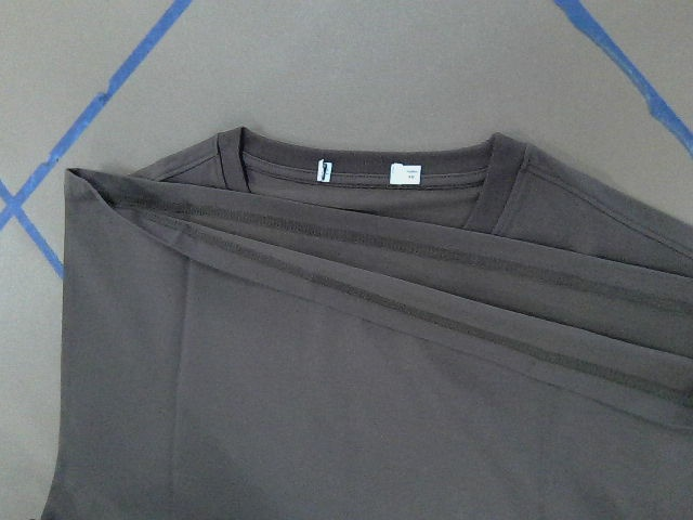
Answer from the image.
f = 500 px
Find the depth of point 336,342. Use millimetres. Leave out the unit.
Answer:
348
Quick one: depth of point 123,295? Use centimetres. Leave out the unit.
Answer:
38.9
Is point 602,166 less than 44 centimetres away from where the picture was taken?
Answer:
Yes
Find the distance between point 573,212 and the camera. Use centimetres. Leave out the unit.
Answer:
29.7
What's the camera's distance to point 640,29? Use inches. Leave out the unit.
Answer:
10.9
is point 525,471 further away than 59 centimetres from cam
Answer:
No
